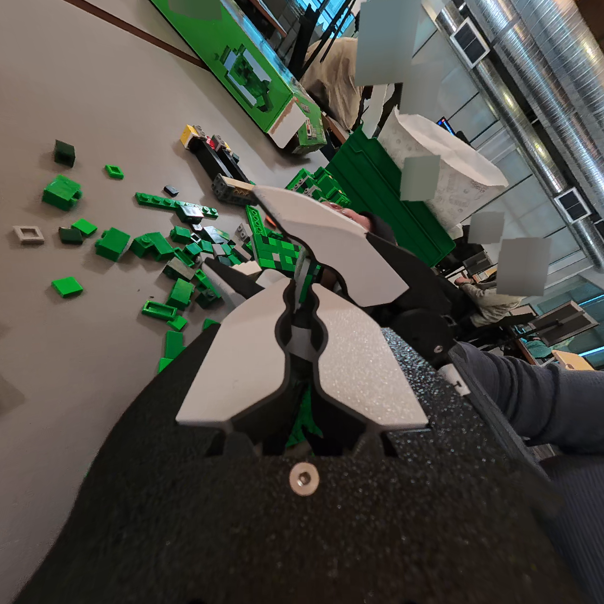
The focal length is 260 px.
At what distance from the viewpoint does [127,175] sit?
18.0 cm

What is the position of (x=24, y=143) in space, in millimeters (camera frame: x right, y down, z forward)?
(-151, -86, 139)

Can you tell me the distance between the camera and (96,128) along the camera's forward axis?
182 mm

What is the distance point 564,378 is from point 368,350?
38.2 cm

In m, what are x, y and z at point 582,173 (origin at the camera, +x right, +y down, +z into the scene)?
(4.275, -1.943, 3.890)

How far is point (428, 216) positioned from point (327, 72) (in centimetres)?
180.0

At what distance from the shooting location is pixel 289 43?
12.922ft

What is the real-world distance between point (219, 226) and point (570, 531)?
16.45 inches

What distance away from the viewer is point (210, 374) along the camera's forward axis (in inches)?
2.97

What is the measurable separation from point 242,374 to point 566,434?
0.413 m

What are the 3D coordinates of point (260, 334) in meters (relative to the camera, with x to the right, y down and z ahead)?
(-0.015, 0.012, 0.091)

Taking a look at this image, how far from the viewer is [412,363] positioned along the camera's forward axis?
80 millimetres

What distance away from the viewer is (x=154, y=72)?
285mm

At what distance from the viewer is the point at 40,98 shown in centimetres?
16.2

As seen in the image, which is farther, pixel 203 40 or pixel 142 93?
pixel 203 40

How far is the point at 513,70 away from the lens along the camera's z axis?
3.815 metres

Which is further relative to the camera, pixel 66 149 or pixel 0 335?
pixel 66 149

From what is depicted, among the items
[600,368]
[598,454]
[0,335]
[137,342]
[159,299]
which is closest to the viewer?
[0,335]

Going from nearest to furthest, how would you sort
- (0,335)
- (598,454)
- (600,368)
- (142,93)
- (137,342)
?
1. (0,335)
2. (137,342)
3. (142,93)
4. (598,454)
5. (600,368)

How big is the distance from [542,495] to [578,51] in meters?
5.191

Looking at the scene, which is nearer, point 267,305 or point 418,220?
point 267,305

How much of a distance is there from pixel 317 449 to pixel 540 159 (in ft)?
22.424

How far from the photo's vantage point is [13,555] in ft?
0.240
